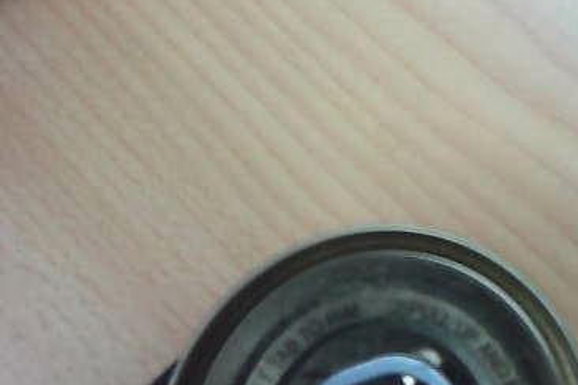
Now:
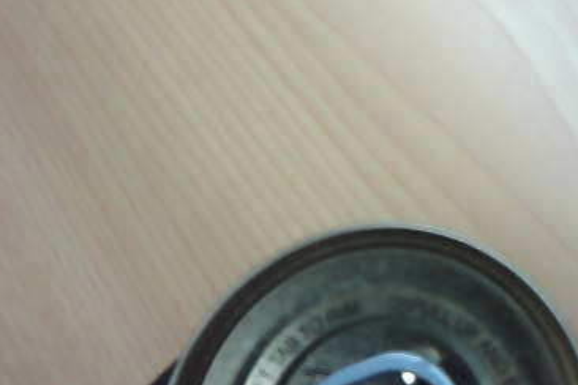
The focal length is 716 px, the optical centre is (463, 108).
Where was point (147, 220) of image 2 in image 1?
out of view
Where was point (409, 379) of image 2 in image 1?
moved
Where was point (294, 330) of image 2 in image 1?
moved
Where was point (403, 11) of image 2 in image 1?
out of view
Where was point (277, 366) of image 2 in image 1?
moved
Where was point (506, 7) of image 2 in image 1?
out of view
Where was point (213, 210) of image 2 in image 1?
out of view
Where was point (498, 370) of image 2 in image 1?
moved
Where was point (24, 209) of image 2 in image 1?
out of view
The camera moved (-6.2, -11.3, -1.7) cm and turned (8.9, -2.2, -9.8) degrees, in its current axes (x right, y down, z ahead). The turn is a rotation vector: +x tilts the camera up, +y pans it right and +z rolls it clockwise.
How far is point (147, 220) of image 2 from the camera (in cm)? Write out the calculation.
In image 1: out of view, so can't triangulate
Depth ≈ 19.5 cm
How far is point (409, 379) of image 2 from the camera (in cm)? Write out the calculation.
In image 1: it moved, so can't triangulate
Depth ≈ 9.0 cm
